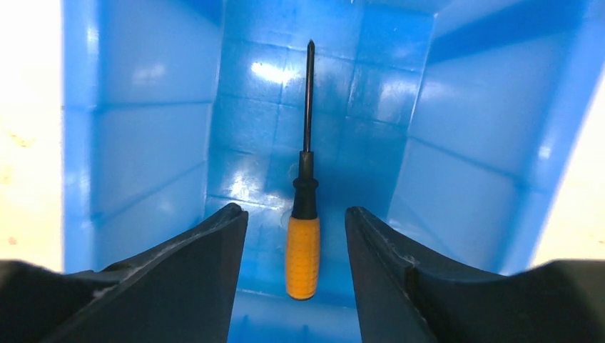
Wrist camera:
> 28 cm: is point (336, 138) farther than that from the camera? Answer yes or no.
no
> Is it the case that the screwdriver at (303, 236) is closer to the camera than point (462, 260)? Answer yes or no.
no
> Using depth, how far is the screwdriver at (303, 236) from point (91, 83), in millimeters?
about 134 mm
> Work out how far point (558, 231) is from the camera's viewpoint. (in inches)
about 8.4 in
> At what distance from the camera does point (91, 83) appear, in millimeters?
about 88 mm
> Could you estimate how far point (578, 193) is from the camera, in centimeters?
about 20.7 cm
